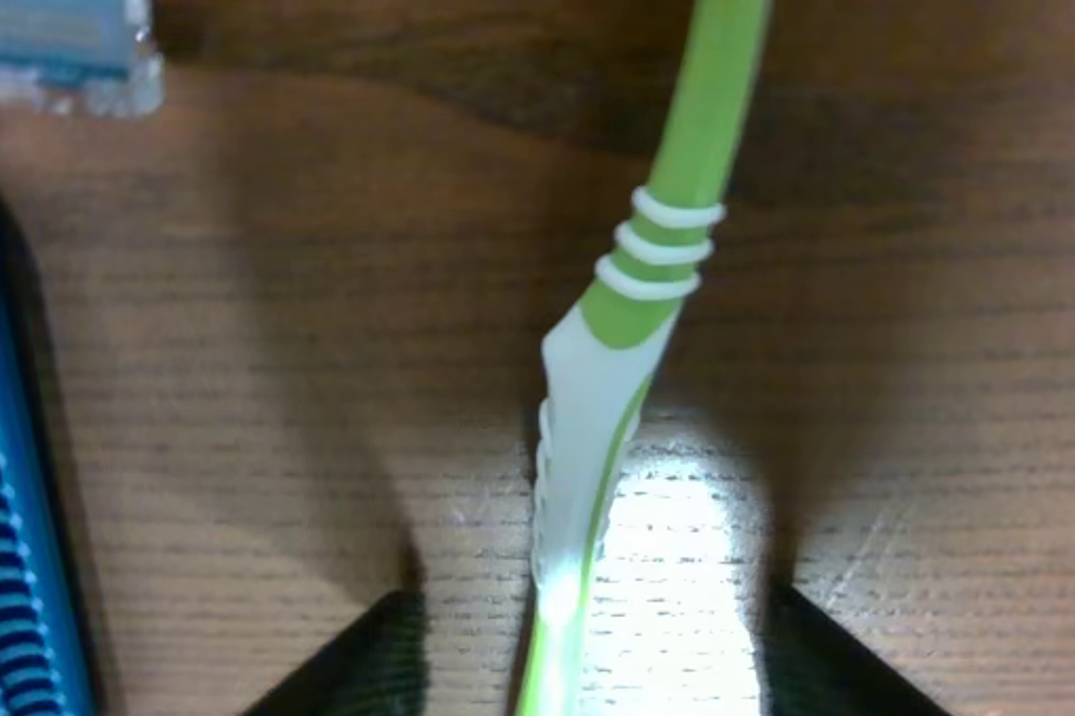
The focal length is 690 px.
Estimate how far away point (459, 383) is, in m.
0.08
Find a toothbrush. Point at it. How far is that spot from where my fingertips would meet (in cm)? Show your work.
Where the fingertips would meet: at (570, 625), depth ~ 9.5 cm
Toothbrush: at (607, 341), depth ~ 6.4 cm
Forward = object depth - fingertip depth = 6.4 - 9.5 = -3.1 cm
Right of the fingertips ~ 0.4 cm
Down from the fingertips ~ -3.8 cm
Straight-line distance = sqrt(forward**2 + right**2 + down**2) = sqrt((-3.1)**2 + 0.4**2 + (-3.8)**2) = 4.9 cm
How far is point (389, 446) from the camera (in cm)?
8.3
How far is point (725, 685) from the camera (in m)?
0.10
